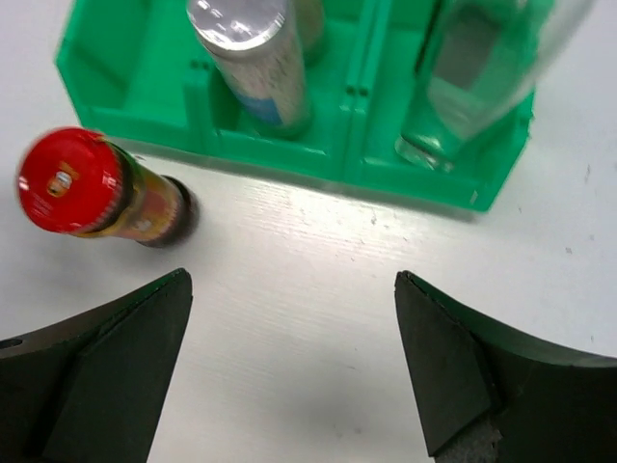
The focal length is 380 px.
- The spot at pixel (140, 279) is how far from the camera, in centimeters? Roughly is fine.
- Approximately 35 centimeters
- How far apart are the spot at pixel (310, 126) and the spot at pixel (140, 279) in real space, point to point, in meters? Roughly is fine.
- Approximately 0.21 meters
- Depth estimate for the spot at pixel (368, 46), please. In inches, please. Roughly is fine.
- Approximately 11 inches
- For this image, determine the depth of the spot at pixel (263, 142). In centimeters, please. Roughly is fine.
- Approximately 31 centimeters
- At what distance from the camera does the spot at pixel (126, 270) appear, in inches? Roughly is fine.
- Approximately 14 inches
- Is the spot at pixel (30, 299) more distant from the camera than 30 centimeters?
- Yes
